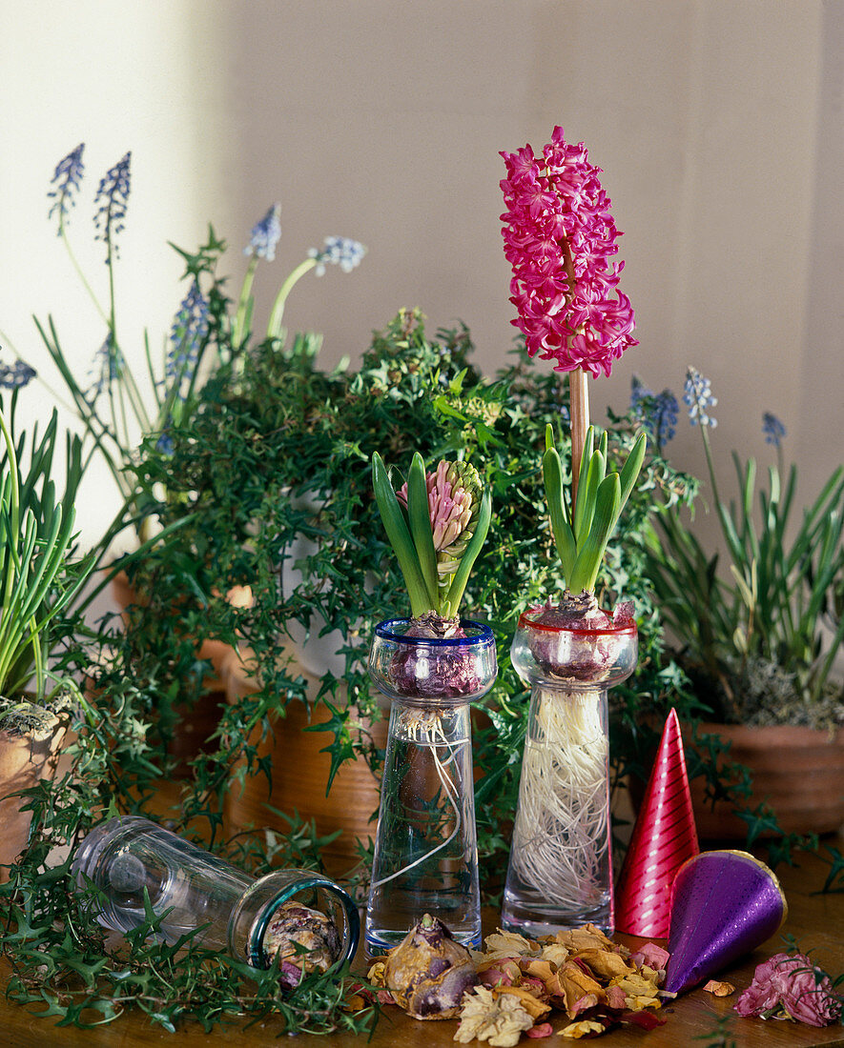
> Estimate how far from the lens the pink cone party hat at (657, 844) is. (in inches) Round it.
40 inches
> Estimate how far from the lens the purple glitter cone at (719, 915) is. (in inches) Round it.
37 inches
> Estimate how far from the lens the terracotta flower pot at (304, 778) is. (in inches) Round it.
43 inches
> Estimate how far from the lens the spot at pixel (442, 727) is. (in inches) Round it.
37 inches
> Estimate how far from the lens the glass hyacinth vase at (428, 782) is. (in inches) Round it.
37 inches
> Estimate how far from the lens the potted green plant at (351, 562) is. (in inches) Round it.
41 inches
